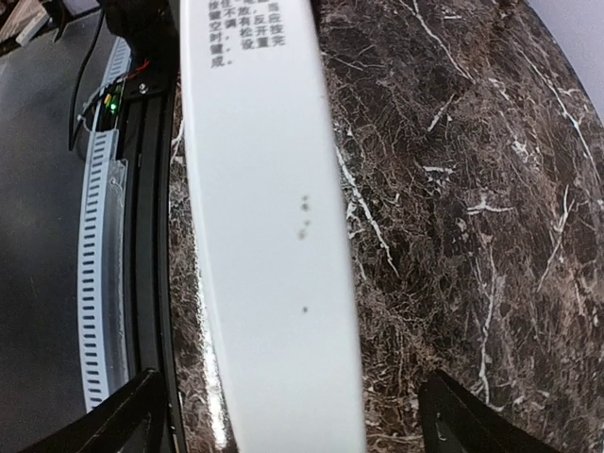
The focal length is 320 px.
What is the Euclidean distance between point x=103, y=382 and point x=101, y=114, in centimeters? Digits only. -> 35.9
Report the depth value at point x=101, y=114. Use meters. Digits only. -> 0.394
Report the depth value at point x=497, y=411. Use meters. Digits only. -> 0.274
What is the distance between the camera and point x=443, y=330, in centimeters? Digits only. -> 30.4
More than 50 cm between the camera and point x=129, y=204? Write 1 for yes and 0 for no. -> 0
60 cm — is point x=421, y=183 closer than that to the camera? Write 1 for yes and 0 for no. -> 1
